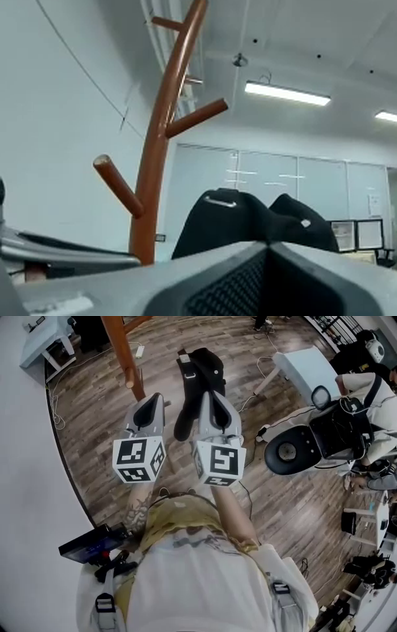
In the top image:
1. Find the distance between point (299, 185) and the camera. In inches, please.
About 117.9 in from the camera.
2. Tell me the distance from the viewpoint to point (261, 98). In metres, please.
Close to 3.308 m.
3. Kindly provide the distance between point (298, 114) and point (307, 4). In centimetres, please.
Just about 199.3 cm.
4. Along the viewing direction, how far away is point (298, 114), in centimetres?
Looks like 327.1 cm.
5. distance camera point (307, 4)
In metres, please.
Point (307, 4) sits about 1.705 m away.
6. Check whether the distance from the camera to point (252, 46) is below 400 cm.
Yes
